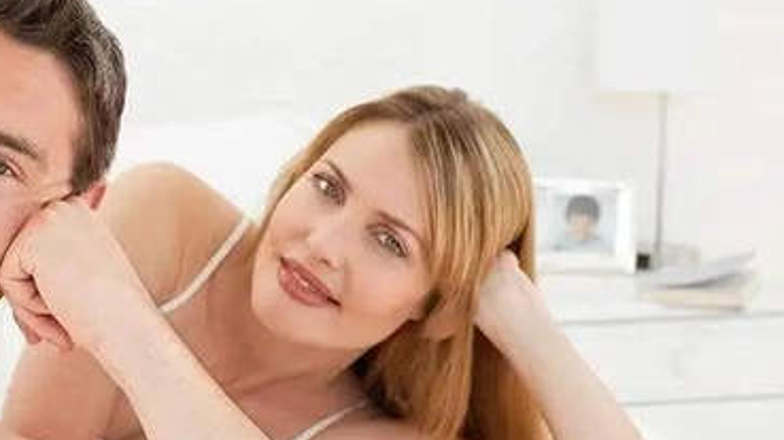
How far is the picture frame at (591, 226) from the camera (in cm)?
338.1
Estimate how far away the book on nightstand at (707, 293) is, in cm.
308.9
